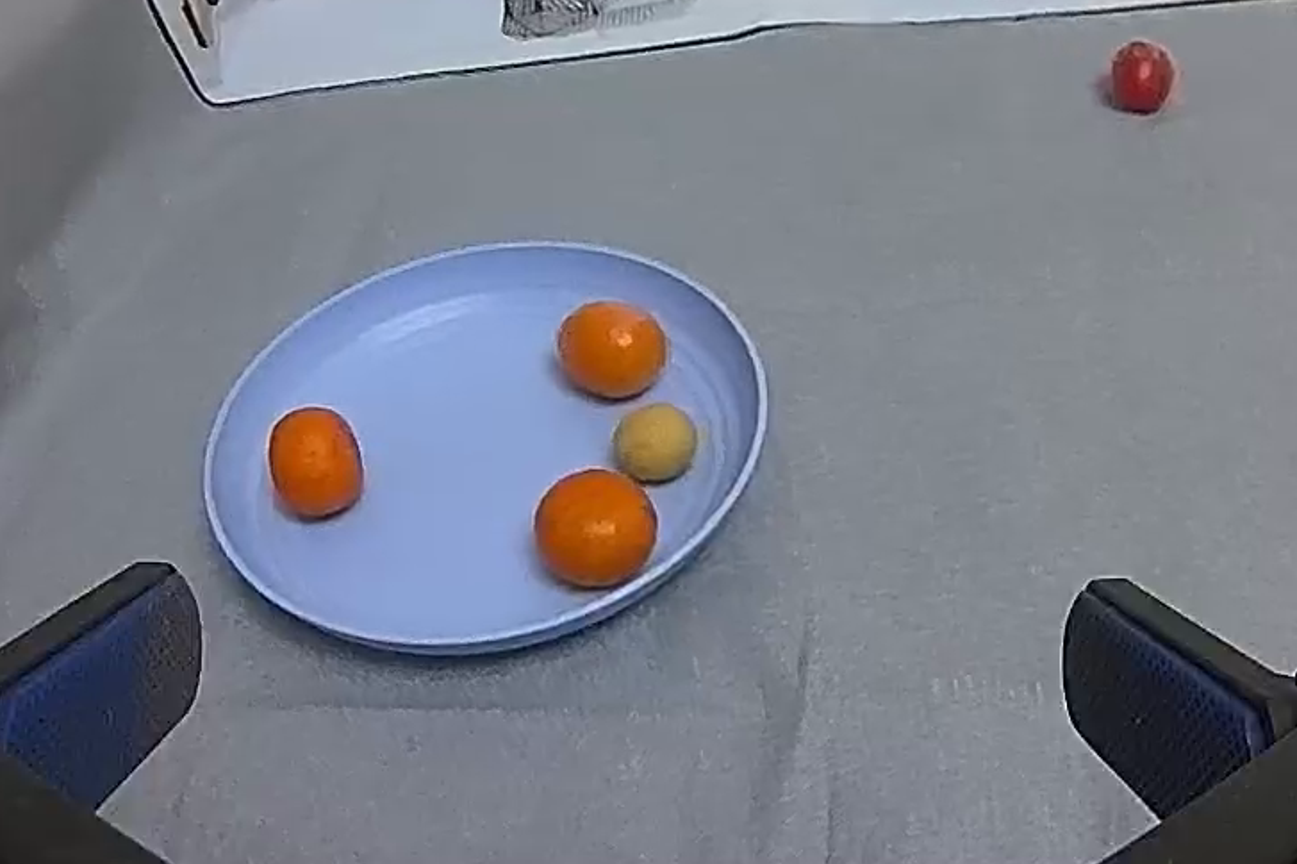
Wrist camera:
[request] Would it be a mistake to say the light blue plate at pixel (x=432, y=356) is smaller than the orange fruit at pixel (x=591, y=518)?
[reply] Yes
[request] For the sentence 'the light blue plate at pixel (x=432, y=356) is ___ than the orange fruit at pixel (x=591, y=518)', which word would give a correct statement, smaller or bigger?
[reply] Bigger
